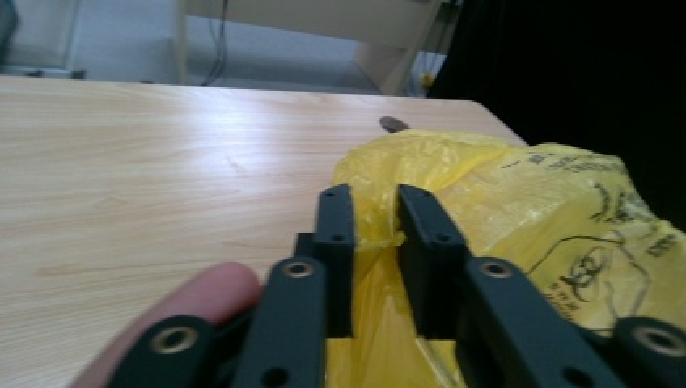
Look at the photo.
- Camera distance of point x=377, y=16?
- approx. 5.4 ft
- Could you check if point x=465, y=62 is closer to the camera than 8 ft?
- yes
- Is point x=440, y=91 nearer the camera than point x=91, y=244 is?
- no
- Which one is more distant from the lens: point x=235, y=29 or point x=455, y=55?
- point x=235, y=29
